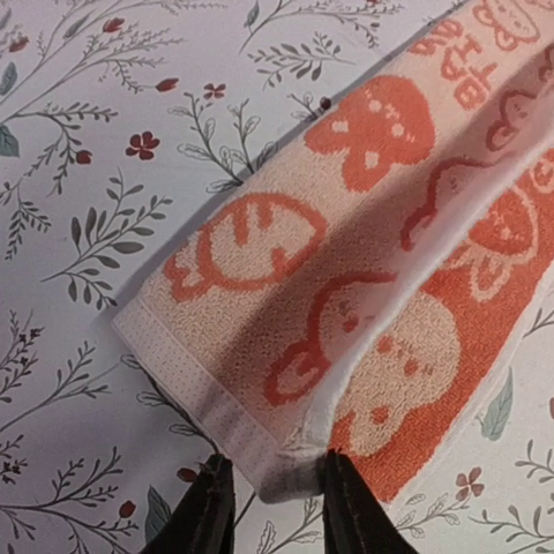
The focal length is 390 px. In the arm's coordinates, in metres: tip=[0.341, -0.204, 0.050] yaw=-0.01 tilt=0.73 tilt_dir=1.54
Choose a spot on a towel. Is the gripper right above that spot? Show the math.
Towel: pixel (342, 306)
Where the gripper would land: (277, 447)
Offset right in the image ≈ 0.024 m
Offset up in the image ≈ 0.051 m
Image right, in the arm's axes = (cos(yaw), sin(yaw)) = (cos(-0.01), sin(-0.01)) = (1.000, -0.010)
Image up, in the arm's axes = (-sin(yaw), cos(yaw)) = (0.010, 1.000)
Move = offset right * image right + offset up * image up = 0.024 * (1.000, -0.010) + 0.051 * (0.010, 1.000) = (0.025, 0.051) m
New position = tip + move = (0.341, -0.204) + (0.025, 0.051) = (0.366, -0.153) m
Length of the move = sqrt(0.025^2 + 0.051^2) = 0.057 m
Lined up (within 0.02 m)? 0.057 >= 0.02, so no
